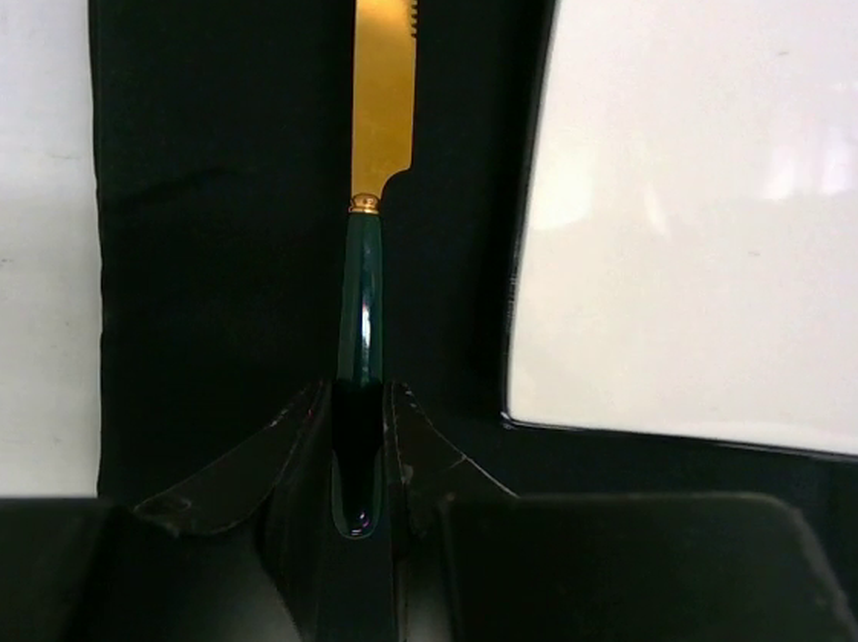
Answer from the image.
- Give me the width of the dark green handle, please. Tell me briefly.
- The dark green handle is roughly 1.1 centimeters across.
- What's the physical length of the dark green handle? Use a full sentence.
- Measured end to end, the dark green handle is approximately 7.9 centimeters.
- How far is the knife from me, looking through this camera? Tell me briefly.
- The depth of the knife is 13.8 centimeters.
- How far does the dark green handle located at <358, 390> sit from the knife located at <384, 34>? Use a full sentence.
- A string stretched from the knife located at <384, 34> to the dark green handle located at <358, 390> would measure 8.3 centimeters.
